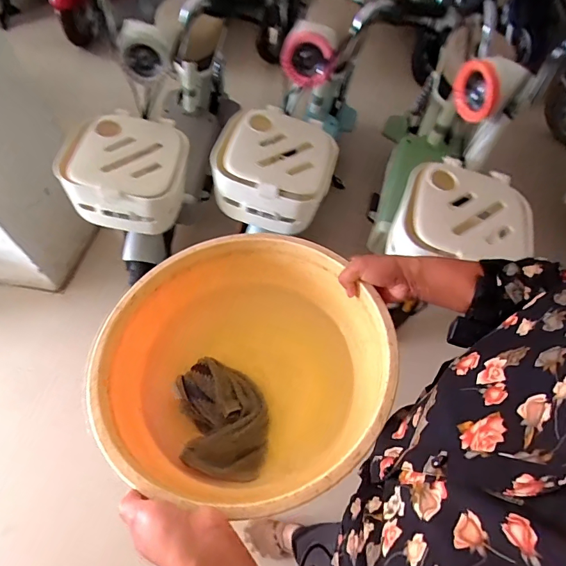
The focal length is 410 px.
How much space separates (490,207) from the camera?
1048 millimetres

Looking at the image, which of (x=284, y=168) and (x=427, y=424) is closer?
(x=427, y=424)

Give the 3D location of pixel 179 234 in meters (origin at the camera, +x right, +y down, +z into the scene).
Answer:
(-0.453, -0.212, 1.776)

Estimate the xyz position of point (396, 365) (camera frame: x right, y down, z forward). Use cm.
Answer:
(12.8, 9.4, 45.9)

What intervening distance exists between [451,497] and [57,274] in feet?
5.998

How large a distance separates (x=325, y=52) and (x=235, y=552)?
3.533ft

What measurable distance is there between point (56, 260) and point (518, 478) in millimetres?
1877

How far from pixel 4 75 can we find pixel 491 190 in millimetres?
1685

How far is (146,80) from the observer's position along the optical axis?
109.1 cm

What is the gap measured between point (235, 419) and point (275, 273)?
0.224 meters

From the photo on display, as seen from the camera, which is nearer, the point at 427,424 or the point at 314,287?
the point at 427,424

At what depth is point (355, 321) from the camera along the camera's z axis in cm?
56.7

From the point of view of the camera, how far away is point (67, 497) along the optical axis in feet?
4.639

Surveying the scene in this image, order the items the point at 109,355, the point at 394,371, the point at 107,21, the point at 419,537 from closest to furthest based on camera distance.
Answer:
1. the point at 419,537
2. the point at 394,371
3. the point at 109,355
4. the point at 107,21

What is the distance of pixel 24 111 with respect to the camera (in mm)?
1555

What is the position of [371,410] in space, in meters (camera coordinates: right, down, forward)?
(0.115, 0.165, 0.528)

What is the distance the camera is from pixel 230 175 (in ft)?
3.406

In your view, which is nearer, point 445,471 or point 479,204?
point 445,471

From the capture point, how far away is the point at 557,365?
24.9cm

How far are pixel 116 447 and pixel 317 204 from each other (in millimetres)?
792

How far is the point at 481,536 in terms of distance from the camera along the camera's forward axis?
0.222 m

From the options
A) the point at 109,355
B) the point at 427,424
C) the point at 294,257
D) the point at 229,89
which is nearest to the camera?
the point at 427,424

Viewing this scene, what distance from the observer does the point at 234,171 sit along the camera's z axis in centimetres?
102.9
